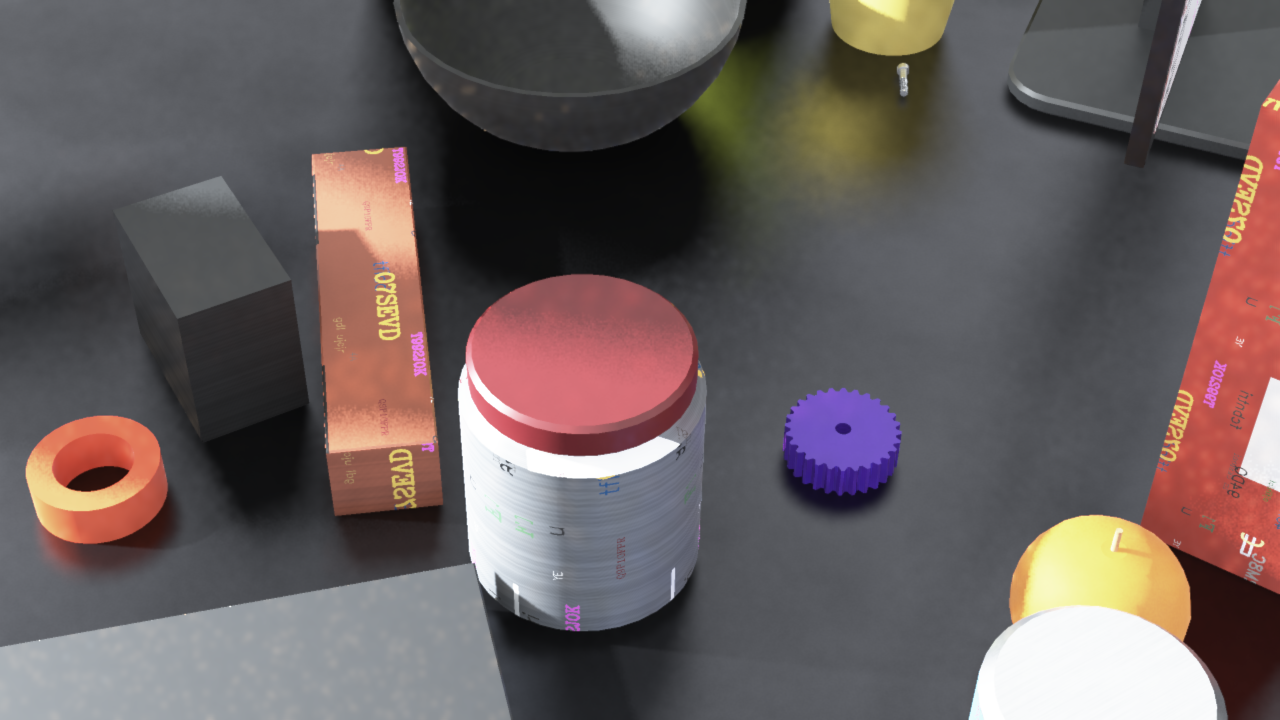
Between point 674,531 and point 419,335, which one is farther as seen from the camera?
point 419,335

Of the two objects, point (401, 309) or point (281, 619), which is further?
point (401, 309)

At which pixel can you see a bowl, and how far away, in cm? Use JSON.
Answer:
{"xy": [570, 63], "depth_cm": 99.2}

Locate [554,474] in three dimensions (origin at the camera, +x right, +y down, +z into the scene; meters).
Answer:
(-0.030, 0.040, 0.663)

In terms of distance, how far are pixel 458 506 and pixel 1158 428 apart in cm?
29.6

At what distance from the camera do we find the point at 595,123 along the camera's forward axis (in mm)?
885

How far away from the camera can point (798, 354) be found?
84.0cm

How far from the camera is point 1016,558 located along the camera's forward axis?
2.483 ft

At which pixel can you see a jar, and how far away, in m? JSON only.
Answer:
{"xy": [583, 451], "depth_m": 0.658}

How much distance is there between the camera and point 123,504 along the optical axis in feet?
2.454

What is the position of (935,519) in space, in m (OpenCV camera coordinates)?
(0.119, 0.064, 0.771)

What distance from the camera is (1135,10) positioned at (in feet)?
3.360

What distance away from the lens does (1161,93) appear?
0.742 metres

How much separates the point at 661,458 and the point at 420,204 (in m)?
0.288

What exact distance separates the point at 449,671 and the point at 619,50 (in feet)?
1.384

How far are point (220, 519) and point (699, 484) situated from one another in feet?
0.648

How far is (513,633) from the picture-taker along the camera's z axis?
2.383 feet

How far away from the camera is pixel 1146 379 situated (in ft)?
2.729

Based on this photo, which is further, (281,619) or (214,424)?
(214,424)
